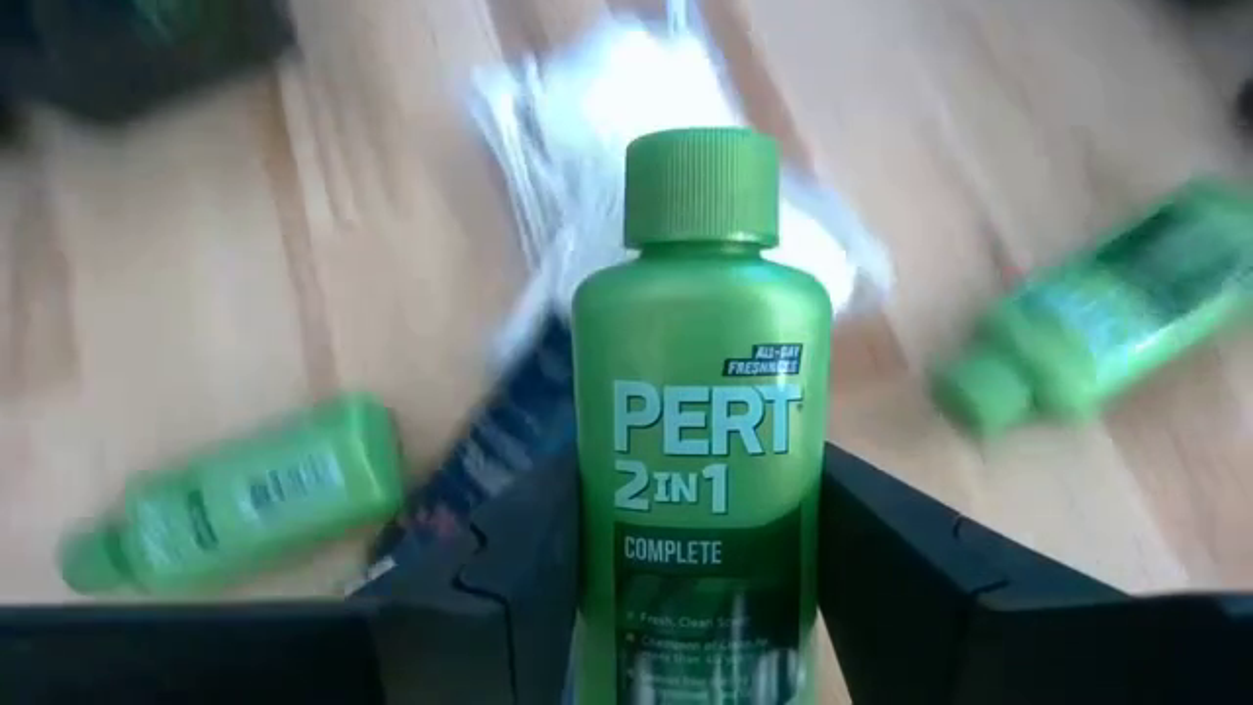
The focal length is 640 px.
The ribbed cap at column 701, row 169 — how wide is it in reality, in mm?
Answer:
It's about 15 mm across.
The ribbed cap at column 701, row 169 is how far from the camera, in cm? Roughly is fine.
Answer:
About 8 cm from the camera.
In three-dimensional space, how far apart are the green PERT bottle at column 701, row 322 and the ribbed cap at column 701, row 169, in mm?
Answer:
That's roughly 21 mm.
